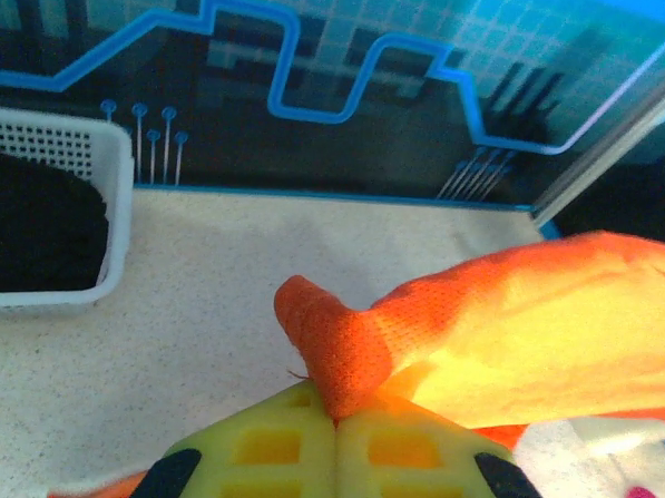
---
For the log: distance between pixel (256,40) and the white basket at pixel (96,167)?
The distance is about 27.2 cm.
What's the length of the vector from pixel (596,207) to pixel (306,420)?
Best guess: 98.0 cm.
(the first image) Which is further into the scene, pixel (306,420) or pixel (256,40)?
Pixel (256,40) is farther.
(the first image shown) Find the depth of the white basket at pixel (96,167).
57.4 cm or so.
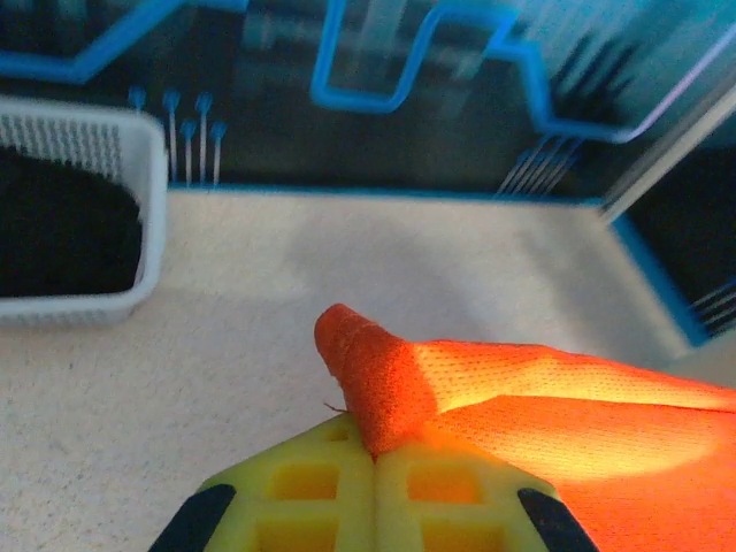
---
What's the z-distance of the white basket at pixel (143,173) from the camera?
The white basket at pixel (143,173) sits about 52.3 cm away.
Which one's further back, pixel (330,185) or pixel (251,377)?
Looks like pixel (330,185).
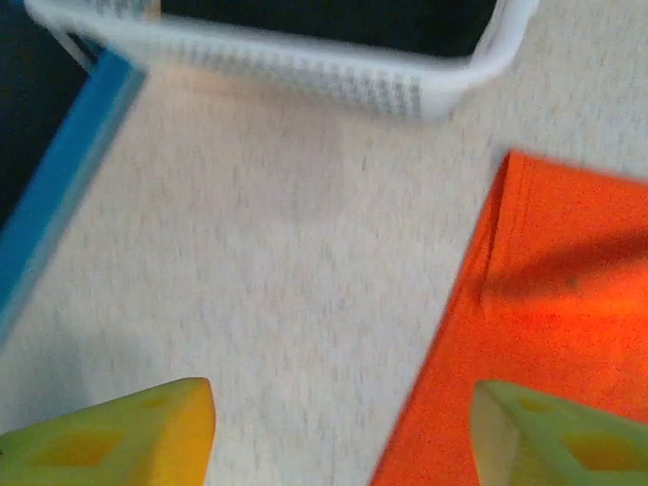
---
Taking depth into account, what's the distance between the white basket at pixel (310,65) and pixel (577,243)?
roughly 20.9 cm
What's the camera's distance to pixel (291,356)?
Close to 31.3 cm.
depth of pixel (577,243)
Approximately 30.2 cm.
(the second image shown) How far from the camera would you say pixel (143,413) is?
Around 44.0 cm.
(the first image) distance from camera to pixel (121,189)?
Approximately 50.5 cm.
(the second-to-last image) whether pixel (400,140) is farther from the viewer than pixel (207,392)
Yep.
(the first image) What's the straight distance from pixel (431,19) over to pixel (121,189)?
It comes to 44.2 cm.
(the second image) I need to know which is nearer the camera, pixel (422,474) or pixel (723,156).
Pixel (422,474), I think.
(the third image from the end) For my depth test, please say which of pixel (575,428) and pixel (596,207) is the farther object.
Pixel (596,207) is further away.
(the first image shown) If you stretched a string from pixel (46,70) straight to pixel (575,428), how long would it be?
It comes to 86.1 cm.
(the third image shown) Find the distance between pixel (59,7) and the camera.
The depth is 32.7 cm.
